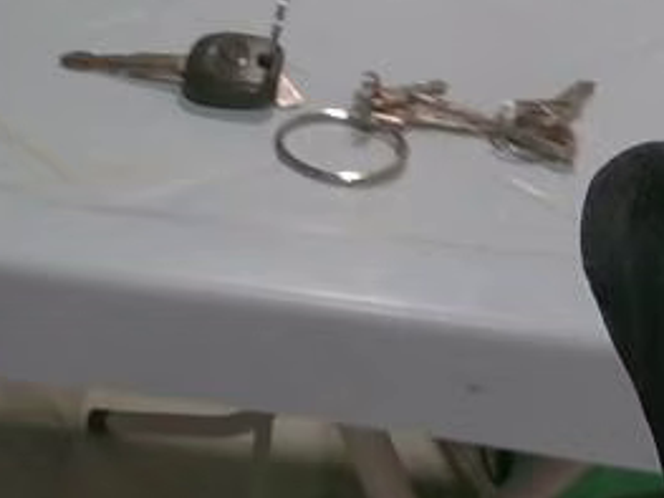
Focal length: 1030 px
<question>Point 71,279 and point 246,120: how much farther off is the second one?
A. 2.9in
B. 5.8in
C. 22.2in
D. 11.3in</question>
<answer>A.</answer>
<question>What is the depth value of point 387,307?
A. 10.4in
B. 4.8in</question>
<answer>A.</answer>
<question>What margin of depth does point 271,443 have over point 405,479?
A. 85.9in
B. 23.4in
C. 55.7in
D. 36.1in</question>
<answer>B.</answer>
<question>Find the distance between point 188,51 and the camera.
A. 51.1in
B. 27.2in
C. 14.5in</question>
<answer>C.</answer>
<question>What depth does the camera see point 150,269 at?
A. 10.3in
B. 2.4in
C. 4.9in</question>
<answer>A.</answer>
